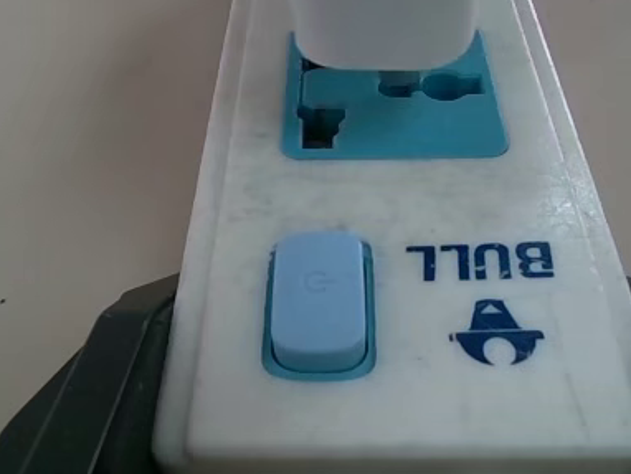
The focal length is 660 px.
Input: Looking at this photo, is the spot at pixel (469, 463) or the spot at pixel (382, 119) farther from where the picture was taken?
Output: The spot at pixel (382, 119)
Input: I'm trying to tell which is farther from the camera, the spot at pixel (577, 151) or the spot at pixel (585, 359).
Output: The spot at pixel (577, 151)
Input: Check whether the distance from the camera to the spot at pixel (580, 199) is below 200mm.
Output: Yes
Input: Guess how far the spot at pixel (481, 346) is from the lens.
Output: 74mm
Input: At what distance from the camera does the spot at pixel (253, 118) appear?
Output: 101mm
